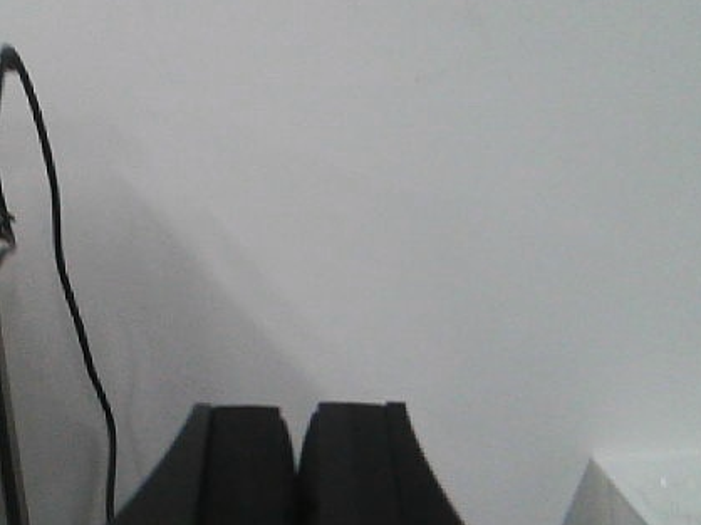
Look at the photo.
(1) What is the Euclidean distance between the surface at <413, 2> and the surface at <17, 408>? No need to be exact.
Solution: About 0.56 meters
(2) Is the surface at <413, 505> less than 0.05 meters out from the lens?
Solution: No
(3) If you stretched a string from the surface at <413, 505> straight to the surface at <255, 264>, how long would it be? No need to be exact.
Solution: About 0.73 meters
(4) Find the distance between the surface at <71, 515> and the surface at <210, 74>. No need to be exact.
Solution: About 0.47 meters
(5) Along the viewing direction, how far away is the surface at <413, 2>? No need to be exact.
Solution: About 0.79 meters
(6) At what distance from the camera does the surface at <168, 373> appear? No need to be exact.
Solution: About 0.82 meters
